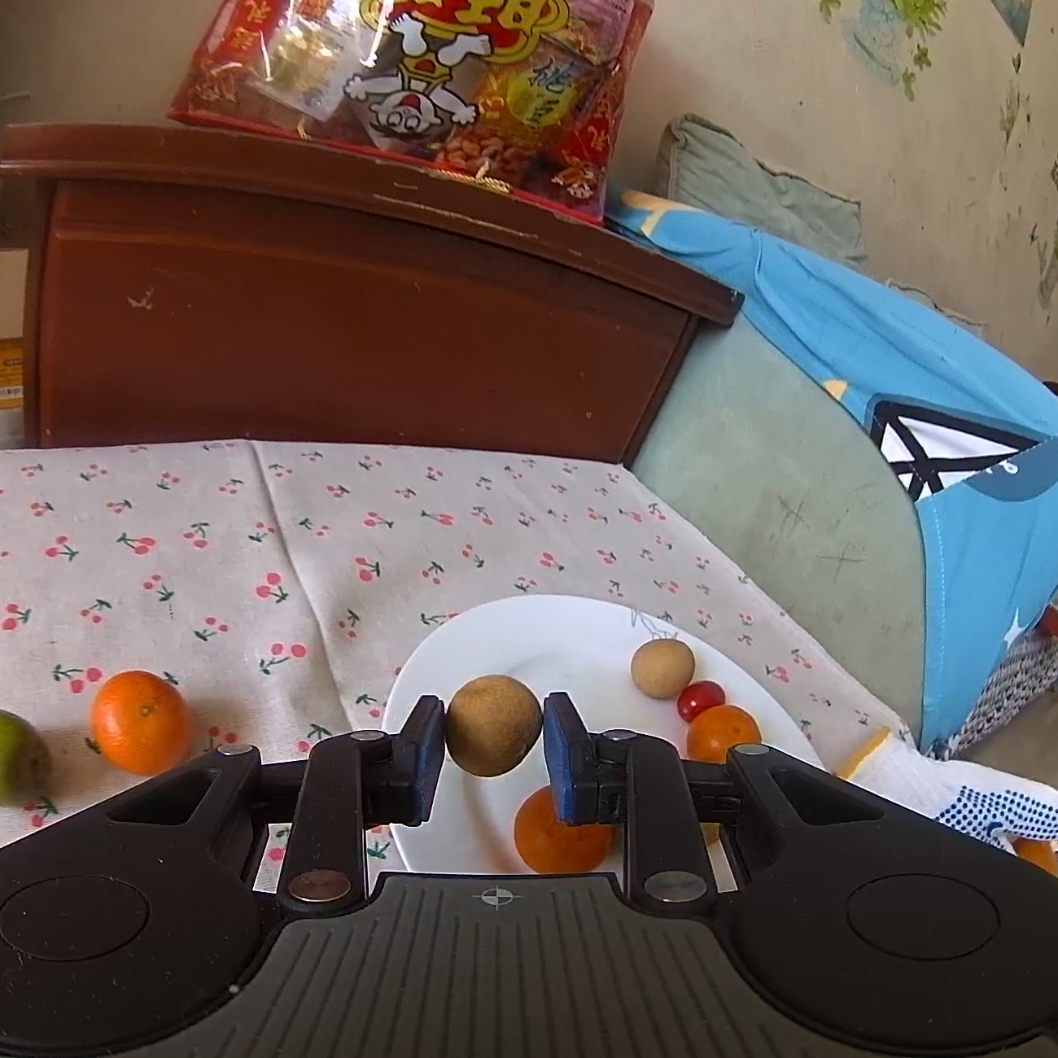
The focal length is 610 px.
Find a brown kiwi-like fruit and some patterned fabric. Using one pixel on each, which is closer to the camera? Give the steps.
Brown kiwi-like fruit: at (496, 718), depth ≈ 14.0 cm
Patterned fabric: at (274, 578), depth ≈ 24.8 cm
Depths: 14.0 < 24.8
Closer: brown kiwi-like fruit
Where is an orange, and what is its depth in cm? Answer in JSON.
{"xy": [142, 725], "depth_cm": 15.1}
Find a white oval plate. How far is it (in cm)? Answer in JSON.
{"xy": [568, 644], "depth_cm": 27.3}
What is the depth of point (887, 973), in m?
0.040
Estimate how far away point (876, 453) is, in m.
0.320
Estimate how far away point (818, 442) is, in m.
0.358
